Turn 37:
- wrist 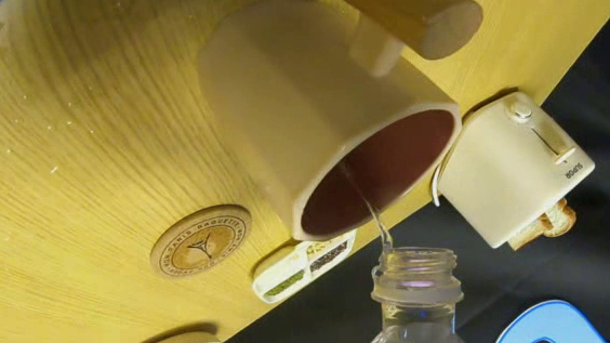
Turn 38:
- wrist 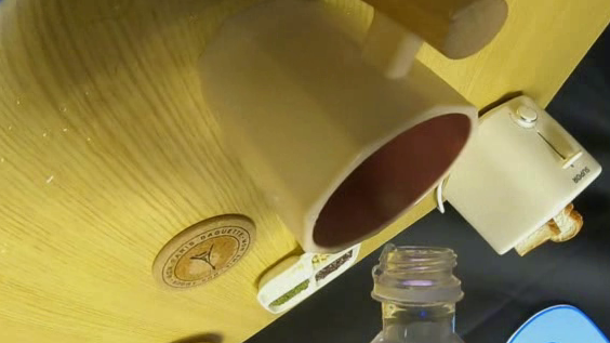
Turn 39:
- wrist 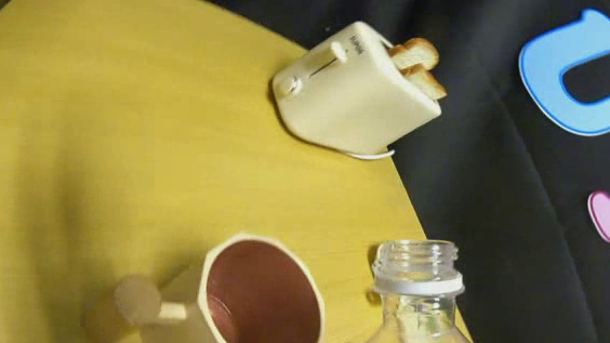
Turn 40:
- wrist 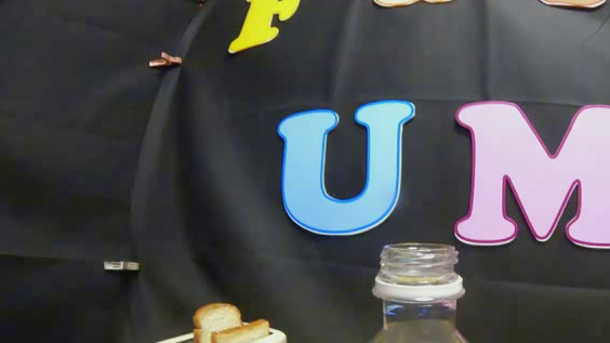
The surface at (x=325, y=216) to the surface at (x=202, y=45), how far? around 92.8 centimeters
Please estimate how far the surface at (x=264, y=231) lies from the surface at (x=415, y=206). around 35.9 centimeters
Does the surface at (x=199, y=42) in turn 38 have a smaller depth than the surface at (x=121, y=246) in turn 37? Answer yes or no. yes
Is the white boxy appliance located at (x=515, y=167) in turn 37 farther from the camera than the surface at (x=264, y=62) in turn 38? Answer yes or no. yes
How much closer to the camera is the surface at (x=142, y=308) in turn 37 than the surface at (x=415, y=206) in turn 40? 35.2 centimeters
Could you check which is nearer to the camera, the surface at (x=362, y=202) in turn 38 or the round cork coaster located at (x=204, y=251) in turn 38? the surface at (x=362, y=202) in turn 38
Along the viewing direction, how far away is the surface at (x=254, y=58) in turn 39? around 55.5 centimeters
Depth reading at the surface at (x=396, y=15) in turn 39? around 82.6 centimeters
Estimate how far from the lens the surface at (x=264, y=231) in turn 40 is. around 80.6 centimeters
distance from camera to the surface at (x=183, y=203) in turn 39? around 27.4 centimeters
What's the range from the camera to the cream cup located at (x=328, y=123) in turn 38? around 8.5 centimeters
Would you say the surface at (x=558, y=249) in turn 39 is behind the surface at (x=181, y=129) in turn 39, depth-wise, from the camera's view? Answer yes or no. yes
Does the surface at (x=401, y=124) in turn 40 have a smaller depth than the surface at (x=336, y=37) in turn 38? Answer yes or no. no
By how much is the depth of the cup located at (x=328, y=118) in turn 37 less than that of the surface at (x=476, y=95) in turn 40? 52.6 centimeters
